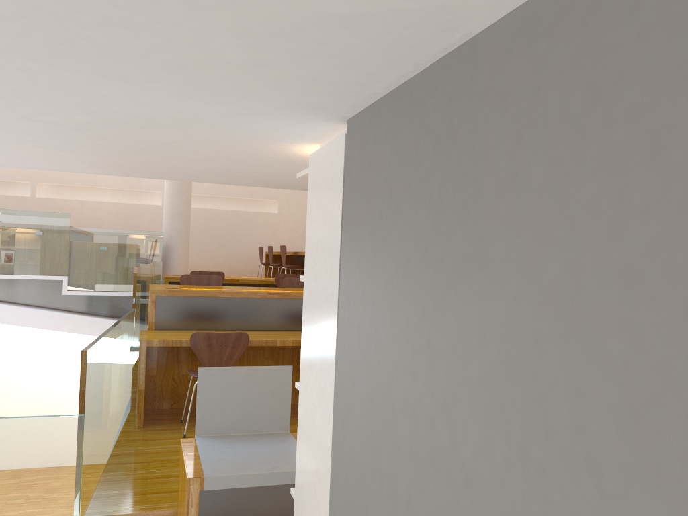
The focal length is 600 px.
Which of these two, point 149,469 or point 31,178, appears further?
point 31,178

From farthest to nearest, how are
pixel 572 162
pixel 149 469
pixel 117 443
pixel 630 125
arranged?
pixel 117 443
pixel 149 469
pixel 572 162
pixel 630 125

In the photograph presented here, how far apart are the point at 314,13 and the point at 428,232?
388 millimetres

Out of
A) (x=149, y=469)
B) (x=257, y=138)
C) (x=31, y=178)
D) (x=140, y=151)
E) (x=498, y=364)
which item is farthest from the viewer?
(x=31, y=178)

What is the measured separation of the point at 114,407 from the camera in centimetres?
358

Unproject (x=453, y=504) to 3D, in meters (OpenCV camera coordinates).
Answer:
(0.16, 0.36, 0.88)

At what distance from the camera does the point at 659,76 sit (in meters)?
0.55

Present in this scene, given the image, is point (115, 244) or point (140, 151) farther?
point (115, 244)

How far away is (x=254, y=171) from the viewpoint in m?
2.41

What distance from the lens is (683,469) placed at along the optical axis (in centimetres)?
51

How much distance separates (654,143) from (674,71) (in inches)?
2.5

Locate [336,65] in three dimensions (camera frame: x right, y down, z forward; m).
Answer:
(-0.01, -0.34, 1.04)

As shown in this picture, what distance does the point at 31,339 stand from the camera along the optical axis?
10562mm

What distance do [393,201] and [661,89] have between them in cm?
63

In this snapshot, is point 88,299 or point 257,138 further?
point 88,299

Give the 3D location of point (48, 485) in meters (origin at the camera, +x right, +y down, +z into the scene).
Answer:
(-1.26, 0.97, 2.53)

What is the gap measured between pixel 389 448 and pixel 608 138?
0.72 metres

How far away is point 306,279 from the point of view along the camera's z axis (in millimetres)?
1763

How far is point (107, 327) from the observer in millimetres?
7347

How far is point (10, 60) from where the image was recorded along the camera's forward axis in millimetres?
1093

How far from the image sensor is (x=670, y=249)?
532 mm

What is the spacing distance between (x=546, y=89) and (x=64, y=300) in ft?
25.2

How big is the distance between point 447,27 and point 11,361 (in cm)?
1141
